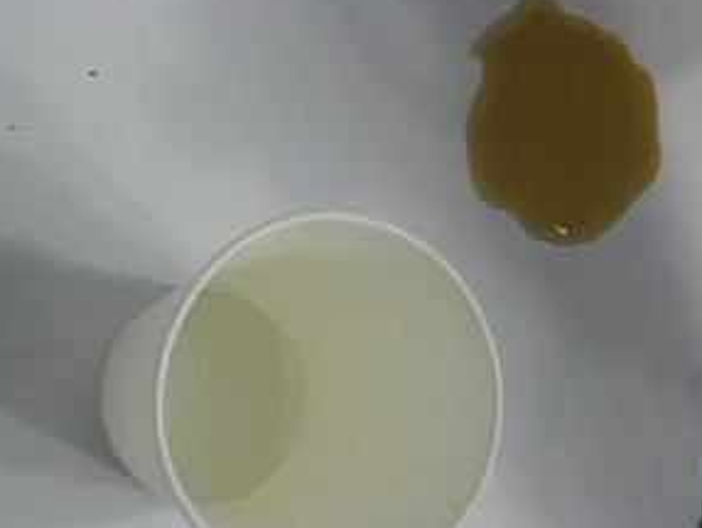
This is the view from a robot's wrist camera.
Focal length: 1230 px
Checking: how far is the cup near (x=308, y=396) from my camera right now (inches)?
Depth: 12.2in.
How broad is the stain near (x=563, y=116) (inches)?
Probably around 2.6in.
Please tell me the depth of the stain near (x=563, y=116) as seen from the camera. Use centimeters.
The camera is 34.6cm from the stain near (x=563, y=116).
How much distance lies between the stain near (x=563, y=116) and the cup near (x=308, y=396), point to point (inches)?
4.4in
